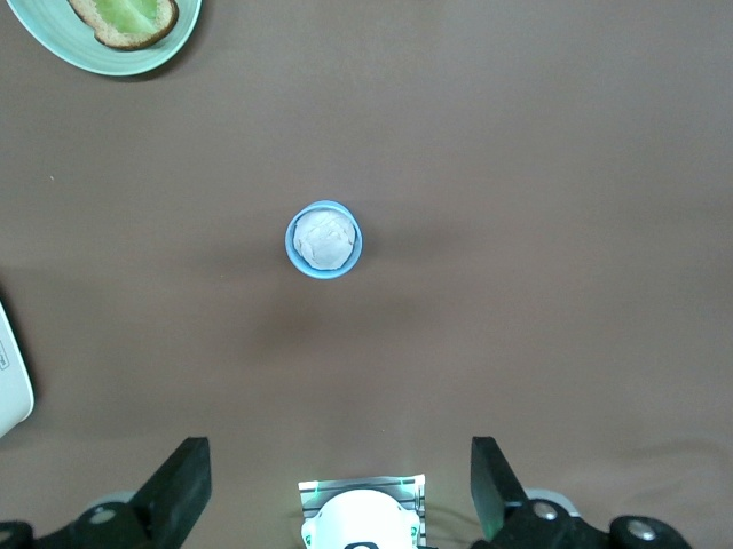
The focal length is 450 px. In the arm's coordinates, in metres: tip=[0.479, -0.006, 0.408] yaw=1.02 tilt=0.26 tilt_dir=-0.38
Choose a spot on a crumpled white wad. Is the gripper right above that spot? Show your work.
Crumpled white wad: pixel (323, 241)
Where the gripper would land: (345, 229)
Error right in the picture ≈ -0.024 m
Error up in the picture ≈ -0.014 m
Picture right, in the arm's axes = (cos(yaw), sin(yaw)) = (cos(1.02), sin(1.02)) = (0.523, 0.852)
Picture up, in the arm's axes = (-sin(yaw), cos(yaw)) = (-0.852, 0.523)
Move = error right × picture right + error up × picture up = -0.024 × (0.523, 0.852) + (-0.014) × (-0.852, 0.523) = (-0.001, -0.028) m
New position = tip + move = (0.479, -0.006) + (-0.001, -0.028) = (0.478, -0.034) m
Length of the move = √((-0.001)² + (-0.028)²) = 0.028 m
Lined up (within 0.02 m)? 0.028 ≥ 0.02, so no
